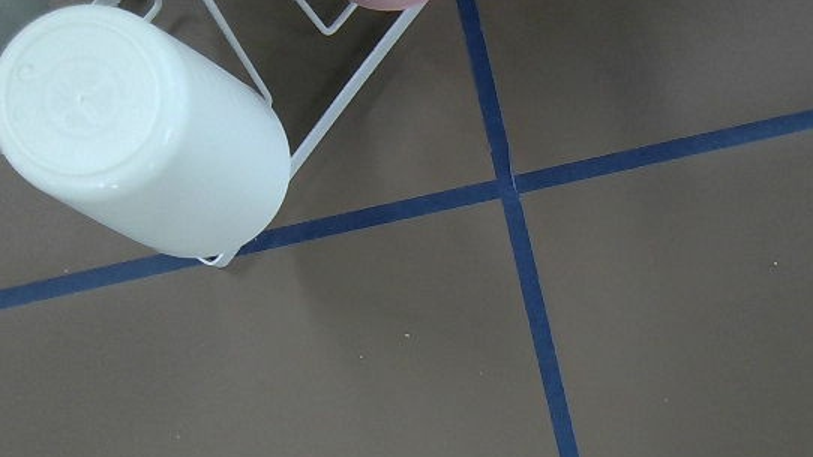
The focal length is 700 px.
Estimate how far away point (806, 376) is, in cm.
35.6
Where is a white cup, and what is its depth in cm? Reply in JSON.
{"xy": [131, 129], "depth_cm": 19.5}
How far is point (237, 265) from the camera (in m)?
0.356
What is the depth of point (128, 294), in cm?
35.5
